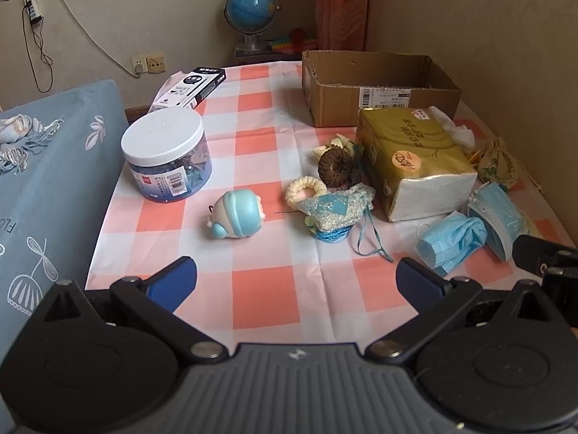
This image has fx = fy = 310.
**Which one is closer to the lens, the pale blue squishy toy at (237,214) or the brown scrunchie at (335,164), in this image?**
the pale blue squishy toy

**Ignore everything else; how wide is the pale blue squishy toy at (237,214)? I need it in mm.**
~51 mm

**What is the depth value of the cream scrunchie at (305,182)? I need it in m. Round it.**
~0.33 m

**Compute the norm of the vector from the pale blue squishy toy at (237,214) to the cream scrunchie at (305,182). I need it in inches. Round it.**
~4 in

